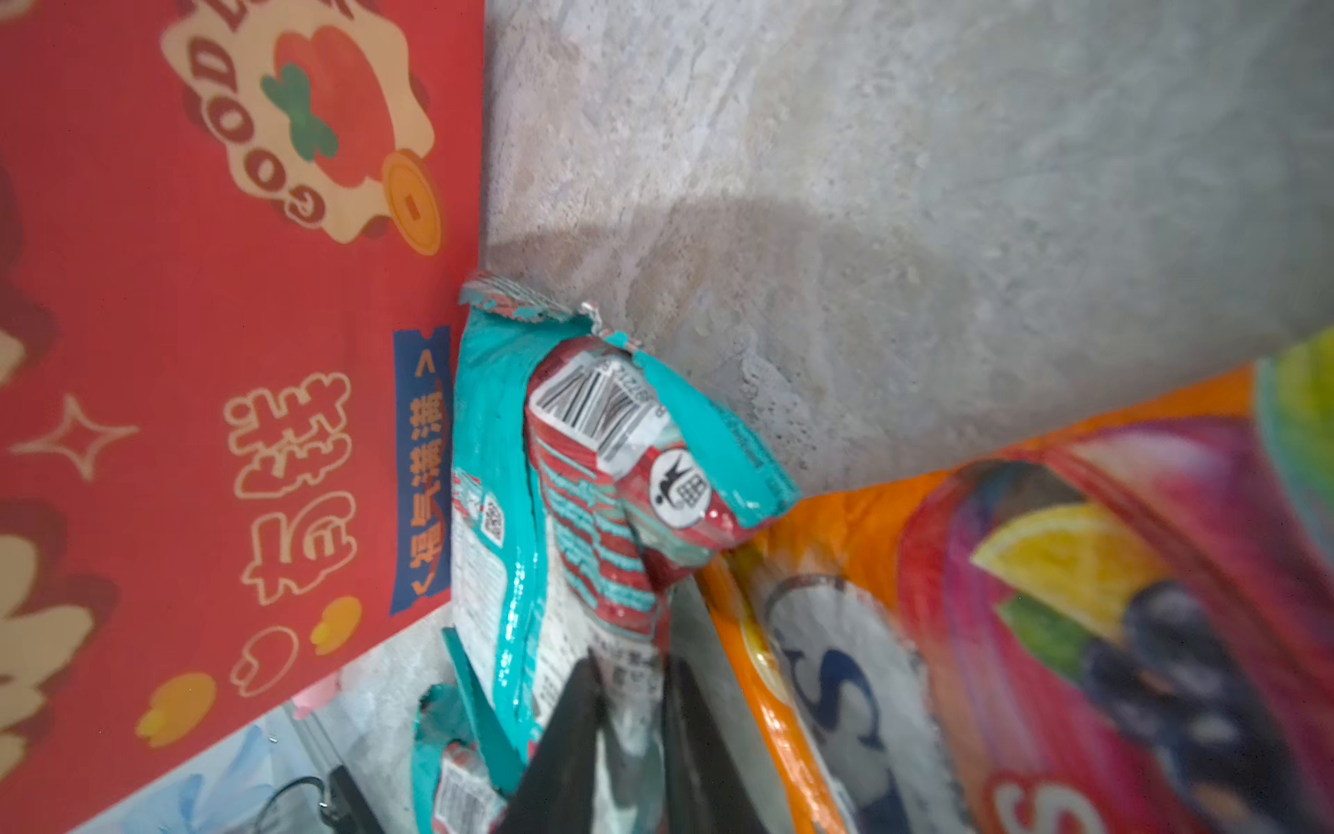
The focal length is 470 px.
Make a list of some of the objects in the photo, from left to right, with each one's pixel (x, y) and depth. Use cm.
red paper box: [238, 239], 10.5 cm
orange candy bag: [1123, 620], 5.9 cm

